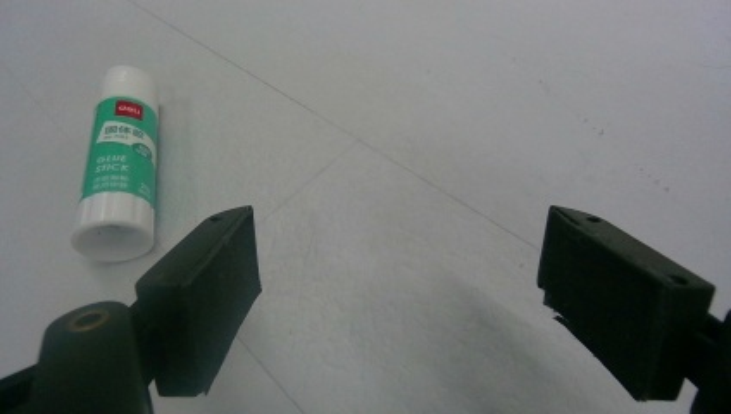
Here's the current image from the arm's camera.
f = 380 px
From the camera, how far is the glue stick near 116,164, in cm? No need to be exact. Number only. 14
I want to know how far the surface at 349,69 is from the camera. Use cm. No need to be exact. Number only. 21
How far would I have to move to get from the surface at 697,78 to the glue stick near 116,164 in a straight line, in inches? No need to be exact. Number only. 10
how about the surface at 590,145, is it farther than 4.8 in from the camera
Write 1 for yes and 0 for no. 1
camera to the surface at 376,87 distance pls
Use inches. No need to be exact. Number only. 8
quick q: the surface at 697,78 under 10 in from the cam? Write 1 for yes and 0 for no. 1
